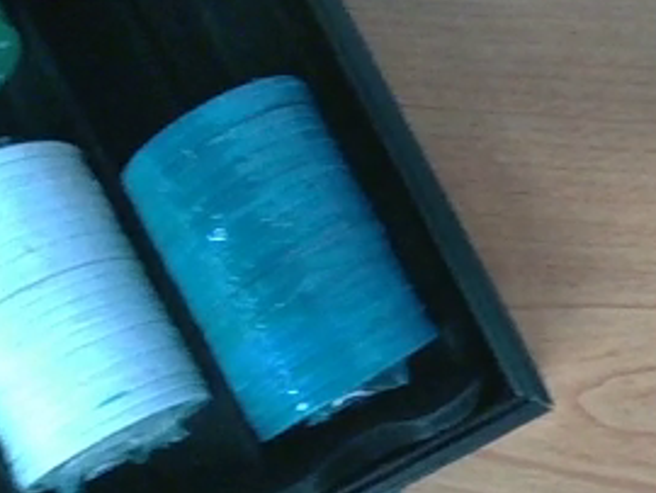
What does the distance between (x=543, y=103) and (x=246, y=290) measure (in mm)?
79

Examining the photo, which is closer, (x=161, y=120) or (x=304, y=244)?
(x=304, y=244)

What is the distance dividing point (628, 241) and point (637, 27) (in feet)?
0.15

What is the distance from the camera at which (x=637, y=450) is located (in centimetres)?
19.6

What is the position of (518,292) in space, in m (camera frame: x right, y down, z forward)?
(0.041, 0.010, 0.202)

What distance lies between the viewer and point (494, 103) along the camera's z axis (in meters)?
0.20

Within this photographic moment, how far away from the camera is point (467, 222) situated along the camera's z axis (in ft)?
0.67

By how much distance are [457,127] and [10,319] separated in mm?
98

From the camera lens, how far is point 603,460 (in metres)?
0.20

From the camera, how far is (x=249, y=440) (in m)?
0.18

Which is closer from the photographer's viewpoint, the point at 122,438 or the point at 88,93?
the point at 122,438

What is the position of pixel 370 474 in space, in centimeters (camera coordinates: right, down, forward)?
(0.8, 4.1, 17.0)

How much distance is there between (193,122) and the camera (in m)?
0.17

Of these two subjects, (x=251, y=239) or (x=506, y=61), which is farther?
(x=506, y=61)

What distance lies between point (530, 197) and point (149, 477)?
0.320 feet

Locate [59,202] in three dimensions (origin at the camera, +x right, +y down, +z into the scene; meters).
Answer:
(-0.048, -0.007, 0.178)

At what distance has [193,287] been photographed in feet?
0.58

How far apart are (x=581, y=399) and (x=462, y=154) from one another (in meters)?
0.06

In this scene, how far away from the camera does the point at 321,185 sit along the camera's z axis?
0.558 ft

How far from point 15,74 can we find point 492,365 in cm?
11.3

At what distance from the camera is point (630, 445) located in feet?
0.64
